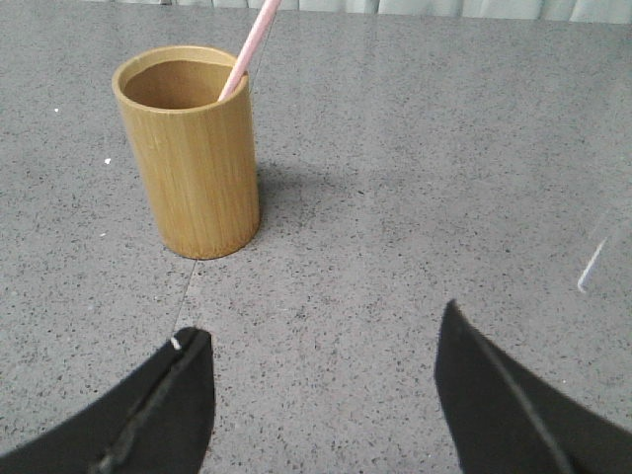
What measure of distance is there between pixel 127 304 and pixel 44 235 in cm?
10.5

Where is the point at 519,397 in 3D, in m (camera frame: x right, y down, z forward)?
(0.033, 0.027, 0.078)

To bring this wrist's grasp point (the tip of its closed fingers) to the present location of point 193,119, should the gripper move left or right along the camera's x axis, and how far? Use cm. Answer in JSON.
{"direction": "left", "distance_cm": 7.2}

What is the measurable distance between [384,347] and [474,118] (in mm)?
291

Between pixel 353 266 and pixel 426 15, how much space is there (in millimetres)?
458

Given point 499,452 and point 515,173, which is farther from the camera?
point 515,173

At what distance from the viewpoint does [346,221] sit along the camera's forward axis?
401mm

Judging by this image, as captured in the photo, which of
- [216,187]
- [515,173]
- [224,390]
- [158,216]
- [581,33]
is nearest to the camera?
[224,390]

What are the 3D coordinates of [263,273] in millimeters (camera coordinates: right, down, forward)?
(-37, 35, 363)

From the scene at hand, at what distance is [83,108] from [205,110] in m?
0.30

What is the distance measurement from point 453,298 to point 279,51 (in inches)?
15.49

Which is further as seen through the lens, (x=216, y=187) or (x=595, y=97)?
(x=595, y=97)

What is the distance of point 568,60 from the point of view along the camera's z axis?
1.932 ft

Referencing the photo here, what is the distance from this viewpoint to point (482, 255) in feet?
1.24

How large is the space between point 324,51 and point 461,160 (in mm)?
245

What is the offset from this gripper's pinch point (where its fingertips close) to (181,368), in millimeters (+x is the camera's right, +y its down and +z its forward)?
(-28, -5, -23)

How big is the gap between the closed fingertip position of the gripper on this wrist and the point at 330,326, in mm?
219

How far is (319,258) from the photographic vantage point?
0.37 metres

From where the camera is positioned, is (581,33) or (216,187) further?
(581,33)

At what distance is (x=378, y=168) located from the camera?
44.8cm

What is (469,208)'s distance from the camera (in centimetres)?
41.2

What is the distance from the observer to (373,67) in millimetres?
576

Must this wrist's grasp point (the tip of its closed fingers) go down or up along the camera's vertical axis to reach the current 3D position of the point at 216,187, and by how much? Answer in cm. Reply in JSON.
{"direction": "up", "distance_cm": 5.7}

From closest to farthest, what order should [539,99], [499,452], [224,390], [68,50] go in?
1. [499,452]
2. [224,390]
3. [539,99]
4. [68,50]

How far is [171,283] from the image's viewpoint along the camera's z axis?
1.167ft

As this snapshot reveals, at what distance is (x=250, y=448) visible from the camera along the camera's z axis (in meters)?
0.28

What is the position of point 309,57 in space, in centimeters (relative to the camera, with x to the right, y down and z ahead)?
(-0.4, -20.3, 59.1)
